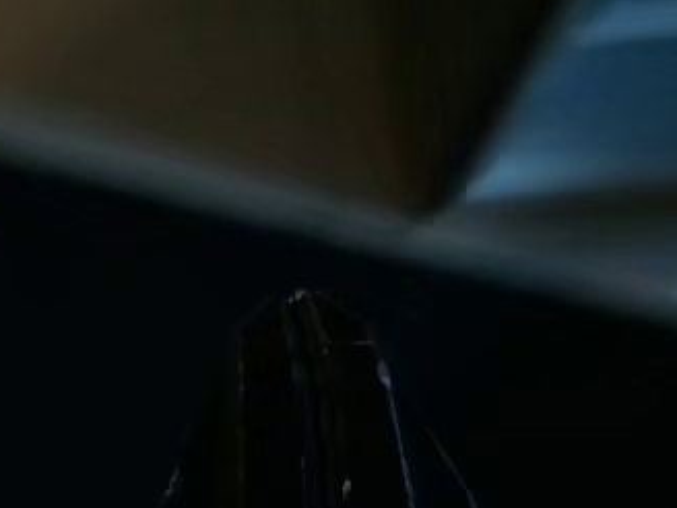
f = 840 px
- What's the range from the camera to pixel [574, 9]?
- 40.0 cm.
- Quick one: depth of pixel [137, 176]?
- 74.8 cm.
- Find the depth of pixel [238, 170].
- 75.1 cm.
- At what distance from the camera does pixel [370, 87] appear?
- 77.2 cm.
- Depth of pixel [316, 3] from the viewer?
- 78.9 cm.
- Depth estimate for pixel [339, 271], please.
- 70.7 cm.
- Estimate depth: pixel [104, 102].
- 76.5 cm.
